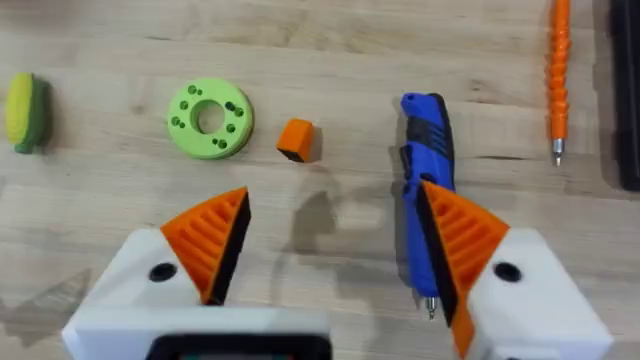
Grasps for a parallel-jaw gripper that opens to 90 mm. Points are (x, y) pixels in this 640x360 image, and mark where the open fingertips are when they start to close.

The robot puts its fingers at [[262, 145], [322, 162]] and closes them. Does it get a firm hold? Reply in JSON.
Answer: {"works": true}

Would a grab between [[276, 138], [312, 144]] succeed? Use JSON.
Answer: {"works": true}

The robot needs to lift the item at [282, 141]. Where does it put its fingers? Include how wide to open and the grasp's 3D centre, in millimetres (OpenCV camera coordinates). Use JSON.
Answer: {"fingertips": [[273, 133], [317, 142]], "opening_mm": 43, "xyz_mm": [-27, -35, 347]}

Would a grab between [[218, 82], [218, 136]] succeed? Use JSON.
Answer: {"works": false, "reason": "finger_hits_object"}

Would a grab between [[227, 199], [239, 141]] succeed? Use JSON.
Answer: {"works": false, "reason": "finger_hits_object"}

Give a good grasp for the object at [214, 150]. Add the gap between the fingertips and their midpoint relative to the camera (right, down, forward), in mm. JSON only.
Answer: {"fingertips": [[225, 77], [239, 156]], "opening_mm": 90, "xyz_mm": [-102, -64, 404]}

